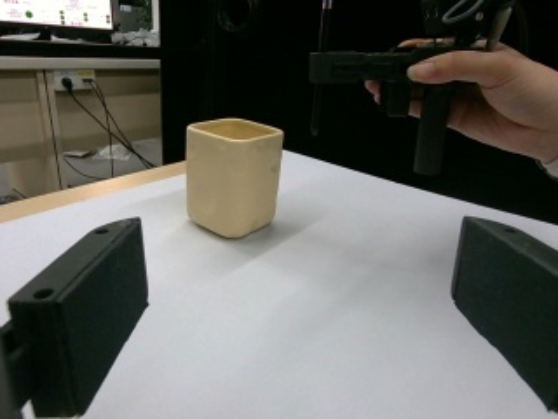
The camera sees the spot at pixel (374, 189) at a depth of 0.598 metres.
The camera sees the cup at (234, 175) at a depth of 0.367 metres.
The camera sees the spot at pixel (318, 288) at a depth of 0.343 metres.
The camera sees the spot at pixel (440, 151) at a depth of 0.344 metres.
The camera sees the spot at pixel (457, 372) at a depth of 0.270 metres.
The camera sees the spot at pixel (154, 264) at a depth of 0.350 metres.
